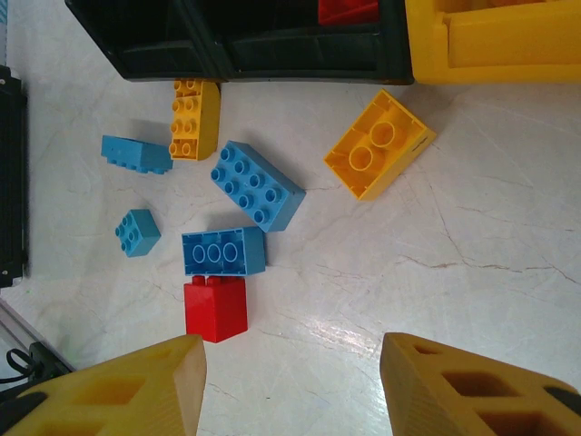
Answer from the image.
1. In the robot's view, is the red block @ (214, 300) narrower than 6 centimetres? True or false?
True.
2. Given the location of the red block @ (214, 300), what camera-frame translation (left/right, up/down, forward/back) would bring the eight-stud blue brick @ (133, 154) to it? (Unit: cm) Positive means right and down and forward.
(7.6, 10.7, -5.0)
